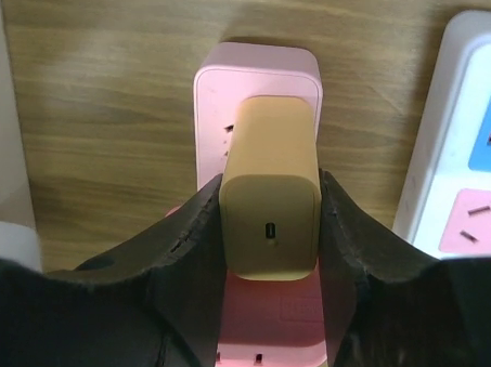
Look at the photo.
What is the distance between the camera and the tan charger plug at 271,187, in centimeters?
11.2 cm

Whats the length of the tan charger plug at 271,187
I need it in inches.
2.3 in

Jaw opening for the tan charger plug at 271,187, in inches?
1.0 in

